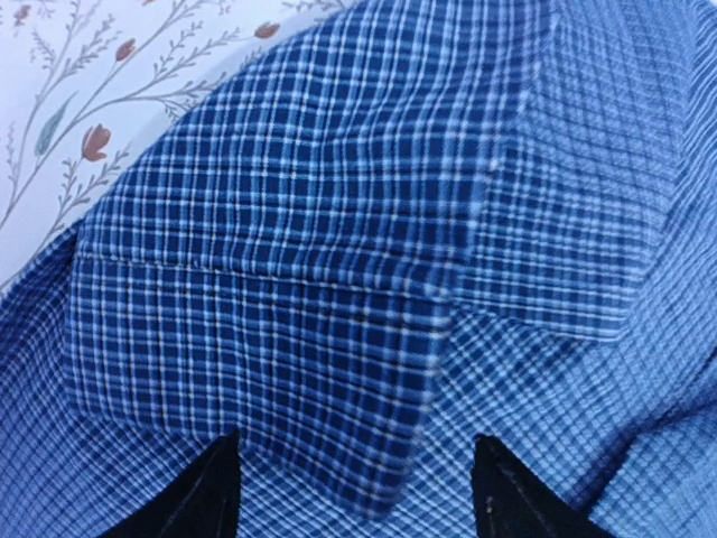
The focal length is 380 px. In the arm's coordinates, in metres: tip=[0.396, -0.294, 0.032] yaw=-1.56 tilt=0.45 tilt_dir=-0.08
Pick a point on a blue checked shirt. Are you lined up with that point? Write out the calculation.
Blue checked shirt: pixel (486, 266)
Spot straight below the gripper: (353, 419)
Error right in the picture ≈ 0.042 m
Error up in the picture ≈ 0.052 m
Picture right, in the arm's axes = (cos(yaw), sin(yaw)) = (cos(-1.56), sin(-1.56)) = (0.011, -1.000)
Picture up, in the arm's axes = (-sin(yaw), cos(yaw)) = (1.000, 0.011)
Move = error right · picture right + error up · picture up = 0.042 · (0.011, -1.000) + 0.052 · (1.000, 0.011) = (0.052, -0.041) m
Goal = tip + move = (0.396, -0.294) + (0.052, -0.041) = (0.448, -0.335) m
Distance to move = √(0.052² + (-0.041)²) = 0.066 m
Lined up (within 0.02 m)? 0.066 ≥ 0.02, so no
